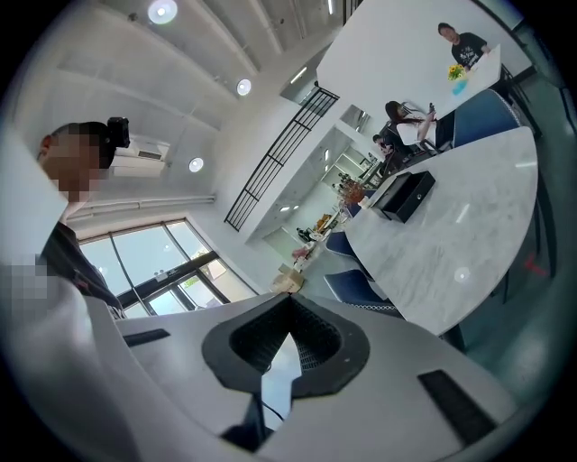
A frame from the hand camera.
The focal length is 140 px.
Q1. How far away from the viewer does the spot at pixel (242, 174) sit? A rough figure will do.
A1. The spot at pixel (242, 174) appears at a camera distance of 464 cm.

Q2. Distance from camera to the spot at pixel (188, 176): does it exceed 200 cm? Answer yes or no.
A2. Yes.

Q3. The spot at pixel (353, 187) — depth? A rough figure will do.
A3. The spot at pixel (353, 187) lies at roughly 97 cm from the camera.

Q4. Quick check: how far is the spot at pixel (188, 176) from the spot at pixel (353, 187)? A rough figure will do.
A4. The estimated distance from the spot at pixel (353, 187) to the spot at pixel (188, 176) is 566 cm.

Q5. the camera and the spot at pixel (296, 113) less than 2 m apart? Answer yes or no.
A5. No.

